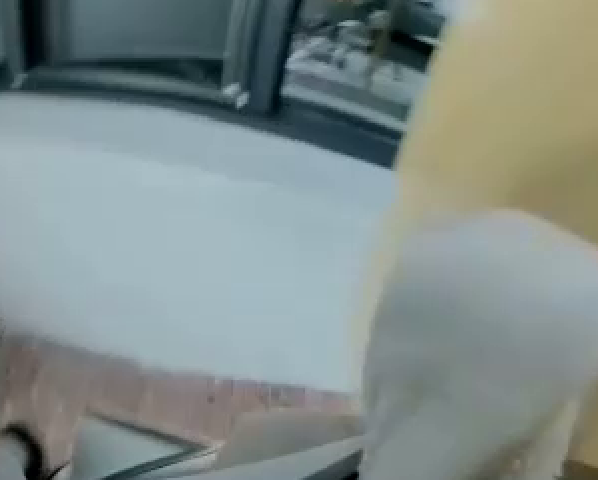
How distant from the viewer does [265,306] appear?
0.952m

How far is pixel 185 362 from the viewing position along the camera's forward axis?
4.131 ft

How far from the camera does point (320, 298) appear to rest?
89.9cm

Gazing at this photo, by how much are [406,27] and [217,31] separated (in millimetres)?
1000

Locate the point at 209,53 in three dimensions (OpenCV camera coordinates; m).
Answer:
(-0.329, -0.607, 1.004)

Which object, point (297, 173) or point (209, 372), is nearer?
point (297, 173)

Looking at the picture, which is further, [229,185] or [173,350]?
[173,350]

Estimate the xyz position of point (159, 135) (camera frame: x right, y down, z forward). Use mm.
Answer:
(-348, -250, 770)

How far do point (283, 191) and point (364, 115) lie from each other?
1.745 ft

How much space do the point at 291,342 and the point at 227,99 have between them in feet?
2.551

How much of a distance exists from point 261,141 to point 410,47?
44.47 inches

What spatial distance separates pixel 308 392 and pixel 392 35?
177.8 centimetres

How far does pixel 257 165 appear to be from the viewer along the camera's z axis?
2.441ft

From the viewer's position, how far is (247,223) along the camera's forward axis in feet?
2.509

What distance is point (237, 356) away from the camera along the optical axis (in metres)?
1.175

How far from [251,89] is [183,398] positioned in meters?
1.179

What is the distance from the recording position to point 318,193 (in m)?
0.705

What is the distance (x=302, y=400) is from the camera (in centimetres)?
128.3

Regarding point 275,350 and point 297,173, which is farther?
point 275,350

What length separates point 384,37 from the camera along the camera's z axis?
1.394 meters

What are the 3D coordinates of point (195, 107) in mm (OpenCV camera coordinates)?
(-291, -351, 848)
